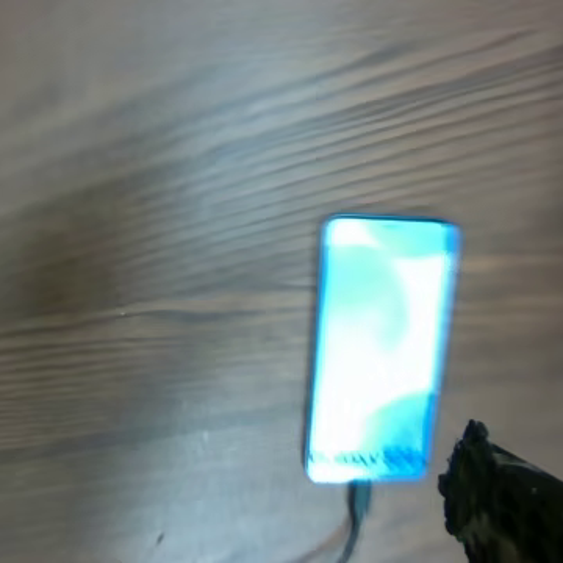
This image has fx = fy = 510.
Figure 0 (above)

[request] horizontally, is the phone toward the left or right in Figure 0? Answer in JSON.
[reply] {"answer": "right"}
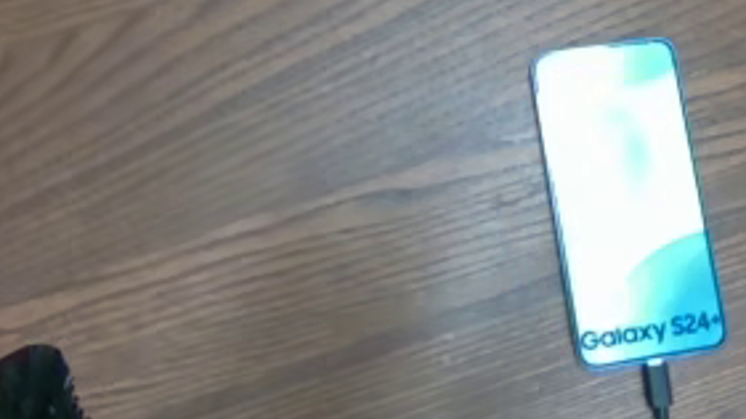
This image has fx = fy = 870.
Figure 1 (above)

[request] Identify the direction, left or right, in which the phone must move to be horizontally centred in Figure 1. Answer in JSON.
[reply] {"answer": "left"}
